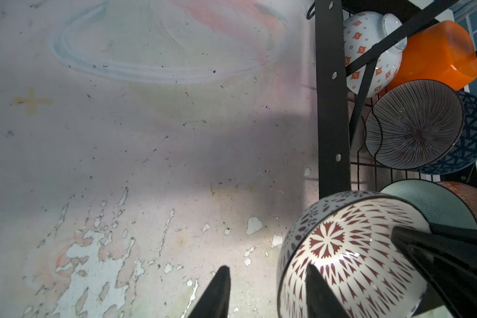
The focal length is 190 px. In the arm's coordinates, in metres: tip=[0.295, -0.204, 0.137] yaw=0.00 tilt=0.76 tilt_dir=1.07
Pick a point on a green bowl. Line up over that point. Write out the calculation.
Green bowl: at (444, 209)
Spot straight below the gripper: (215, 234)
Offset right in the picture ≈ 0.251 m
Offset up in the picture ≈ 0.023 m
Picture right, in the arm's axes = (cos(yaw), sin(yaw)) = (cos(0.00), sin(0.00)) = (1.000, 0.000)
Picture up, in the arm's axes = (-sin(yaw), cos(yaw)) = (0.000, 1.000)
Move = offset right · picture right + offset up · picture up = 0.251 · (1.000, 0.000) + 0.023 · (0.000, 1.000) = (0.251, 0.023) m
Target = tip + move = (0.295, -0.204) + (0.251, 0.023) = (0.546, -0.181) m
Distance to move = √(0.251² + 0.023²) = 0.252 m
Lined up before moving (within 0.02 m)? 0.252 ≥ 0.02, so no
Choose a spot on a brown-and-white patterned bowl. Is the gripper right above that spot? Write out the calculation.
Brown-and-white patterned bowl: at (338, 237)
Spot straight below the gripper: (215, 234)
Offset right in the picture ≈ 0.090 m
Offset up in the picture ≈ 0.003 m
Picture right, in the arm's axes = (cos(yaw), sin(yaw)) = (cos(0.00), sin(0.00)) = (1.000, 0.000)
Picture up, in the arm's axes = (-sin(yaw), cos(yaw)) = (0.000, 1.000)
Move = offset right · picture right + offset up · picture up = 0.090 · (1.000, 0.000) + 0.003 · (0.000, 1.000) = (0.090, 0.003) m
Target = tip + move = (0.295, -0.204) + (0.090, 0.003) = (0.385, -0.201) m
Distance to move = √(0.090² + 0.003²) = 0.090 m
Lined up (within 0.02 m)? 0.090 ≥ 0.02, so no
